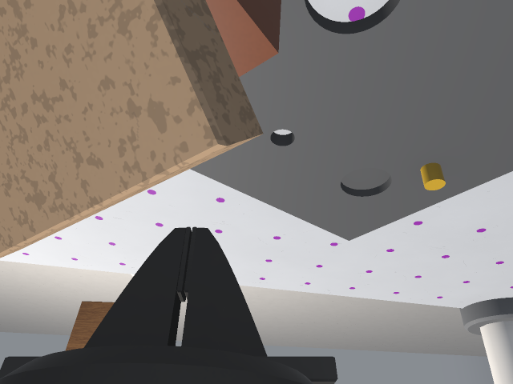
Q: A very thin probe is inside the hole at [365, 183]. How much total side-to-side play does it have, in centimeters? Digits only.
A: 3.0
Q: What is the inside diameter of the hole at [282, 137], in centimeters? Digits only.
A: 1.3
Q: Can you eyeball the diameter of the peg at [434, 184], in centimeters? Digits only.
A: 1.1
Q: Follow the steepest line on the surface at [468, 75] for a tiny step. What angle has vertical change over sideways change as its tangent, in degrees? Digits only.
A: 0
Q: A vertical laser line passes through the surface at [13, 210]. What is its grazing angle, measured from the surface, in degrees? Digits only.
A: 47
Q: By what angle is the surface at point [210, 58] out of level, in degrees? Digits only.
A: 90
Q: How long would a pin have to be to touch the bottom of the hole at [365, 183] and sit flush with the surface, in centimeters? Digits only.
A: 0.5
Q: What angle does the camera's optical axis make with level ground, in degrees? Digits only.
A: 34
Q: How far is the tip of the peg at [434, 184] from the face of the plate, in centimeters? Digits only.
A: 1.1
